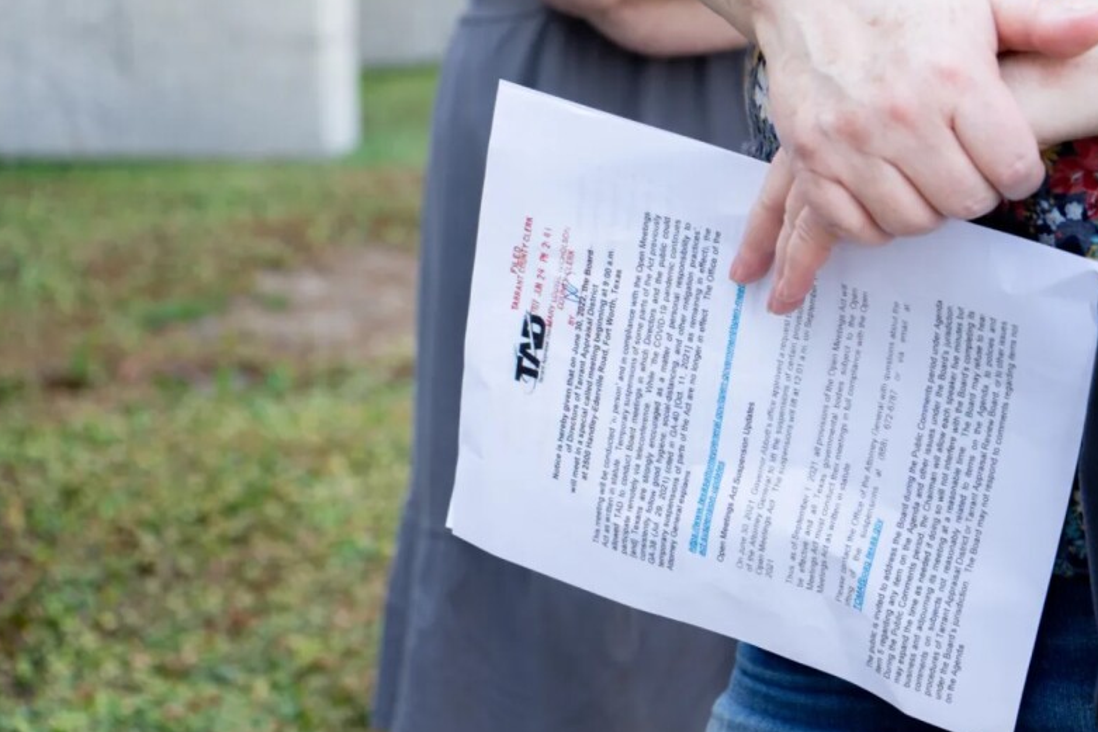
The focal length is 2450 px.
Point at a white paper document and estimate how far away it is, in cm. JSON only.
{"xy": [769, 415], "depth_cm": 105.0}
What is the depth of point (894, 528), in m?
1.036
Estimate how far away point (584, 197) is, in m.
1.071
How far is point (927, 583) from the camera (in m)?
1.038
